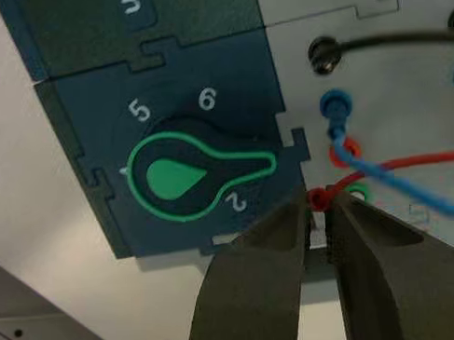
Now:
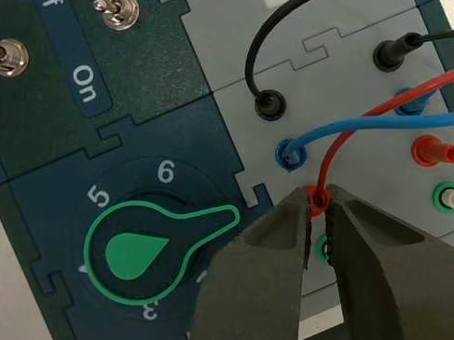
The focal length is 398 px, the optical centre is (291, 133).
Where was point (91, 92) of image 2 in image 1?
[135, 3]
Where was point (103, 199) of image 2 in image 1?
[144, 114]
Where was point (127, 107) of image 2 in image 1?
[172, 26]
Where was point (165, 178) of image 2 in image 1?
[206, 105]
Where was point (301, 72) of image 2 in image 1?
[365, 22]
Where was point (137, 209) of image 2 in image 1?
[178, 141]
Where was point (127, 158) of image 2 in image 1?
[169, 79]
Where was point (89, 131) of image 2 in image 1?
[132, 45]
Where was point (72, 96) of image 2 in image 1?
[114, 3]
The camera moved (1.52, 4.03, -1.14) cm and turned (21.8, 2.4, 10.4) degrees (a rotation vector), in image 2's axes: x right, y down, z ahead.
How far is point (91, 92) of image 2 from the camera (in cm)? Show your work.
Same point in image 1: (135, 3)
Lens distortion: small
Corrected for the turn = (135, 3) rotated by (-21.8, -2.4, -10.4) degrees = (114, 188)
Parallax in y = 188 - 92 = 96 px
Pixels from centre = 188 - 133 = 55 px
Depth = (focal length * move down - pixels from centre * move ahead) / parallax = (398 * 4.03 - 55 * (-1.14)) / 96 = (1603.94 - (-62.7)) / 96 = 1666.64 / 96 = 17.4 cm
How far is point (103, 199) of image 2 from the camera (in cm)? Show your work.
Same point in image 1: (144, 114)
Lens distortion: small
Corrected for the turn = (144, 114) rotated by (-21.8, -2.4, -10.4) degrees = (127, 303)
Parallax in y = 303 - 199 = 104 px
Pixels from centre = 303 - 133 = 170 px
Depth = (focal length * move down - pixels from centre * move ahead) / parallax = (398 * 4.03 - 170 * (-1.14)) / 104 = (1603.94 - (-193.8)) / 104 = 1797.74 / 104 = 17.3 cm
